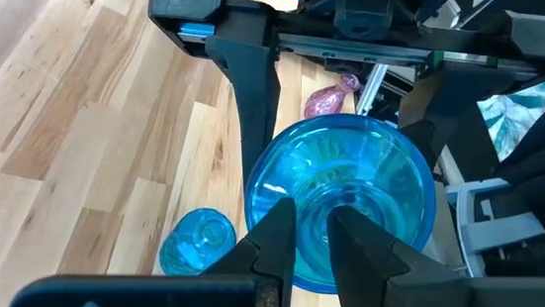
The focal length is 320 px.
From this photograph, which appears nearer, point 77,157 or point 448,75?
point 448,75

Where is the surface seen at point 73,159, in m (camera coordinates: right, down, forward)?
(-0.228, 0.007, 0.375)

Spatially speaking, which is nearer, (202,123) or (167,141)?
(167,141)

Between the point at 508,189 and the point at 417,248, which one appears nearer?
the point at 417,248

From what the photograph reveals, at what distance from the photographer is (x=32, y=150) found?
0.361m

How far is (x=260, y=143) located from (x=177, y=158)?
31.4 centimetres

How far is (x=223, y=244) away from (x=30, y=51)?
13.75 inches

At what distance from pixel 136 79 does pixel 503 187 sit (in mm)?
1299

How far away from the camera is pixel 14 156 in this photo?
0.351m

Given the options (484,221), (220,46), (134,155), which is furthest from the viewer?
(484,221)

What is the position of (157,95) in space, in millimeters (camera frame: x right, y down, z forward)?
(-164, -83, 466)

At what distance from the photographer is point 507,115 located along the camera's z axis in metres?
1.996

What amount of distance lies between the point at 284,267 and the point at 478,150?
253.0 cm

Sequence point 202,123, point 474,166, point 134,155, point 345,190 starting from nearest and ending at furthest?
point 345,190 → point 134,155 → point 202,123 → point 474,166

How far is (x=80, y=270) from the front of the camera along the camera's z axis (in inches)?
12.97

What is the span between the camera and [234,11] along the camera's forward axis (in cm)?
14.0

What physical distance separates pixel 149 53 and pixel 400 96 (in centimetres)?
54.3

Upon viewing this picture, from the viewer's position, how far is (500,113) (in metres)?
2.042

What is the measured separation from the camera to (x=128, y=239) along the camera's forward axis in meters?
0.363

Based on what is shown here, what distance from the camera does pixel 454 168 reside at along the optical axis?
2278 mm

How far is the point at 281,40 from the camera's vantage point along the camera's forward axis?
15.2cm

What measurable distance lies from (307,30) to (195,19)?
0.049 metres

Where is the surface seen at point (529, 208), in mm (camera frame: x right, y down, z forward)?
(822, 175, 978)
